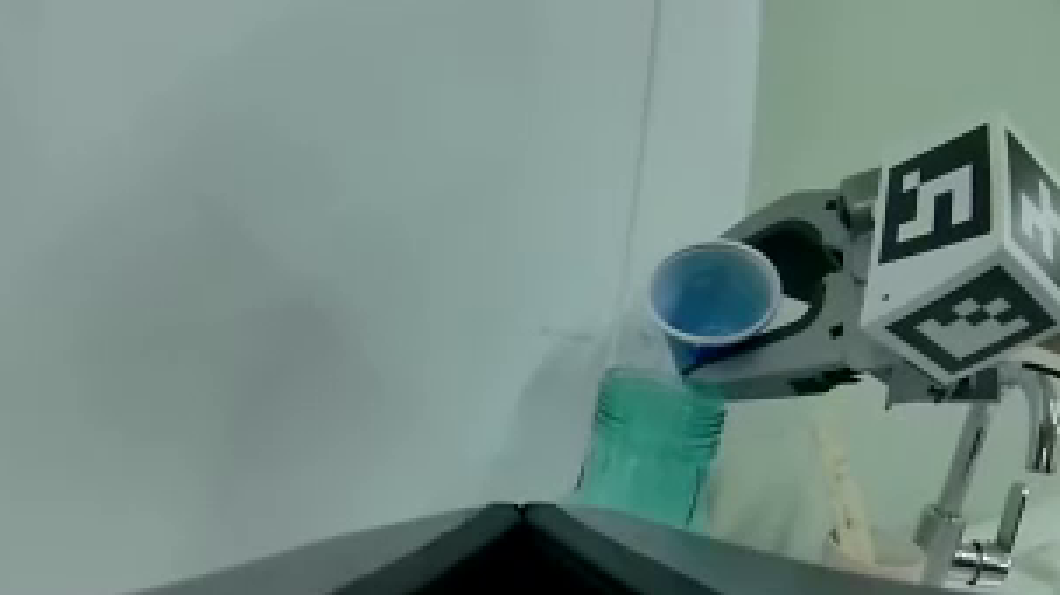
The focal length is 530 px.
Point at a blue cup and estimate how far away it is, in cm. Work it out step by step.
Pixel: (711, 292)
Endpoints: (656, 324), (772, 266)
Size in pixels = √((772 - 656)² + (324 - 266)²) = 130 px
Real size ≈ 7.5 cm
Distance = focal length · real size / size in pixels = 530 · 7.5 / 130 = 30.6 cm
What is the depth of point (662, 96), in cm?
38.5
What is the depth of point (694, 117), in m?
0.390
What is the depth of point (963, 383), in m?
0.201
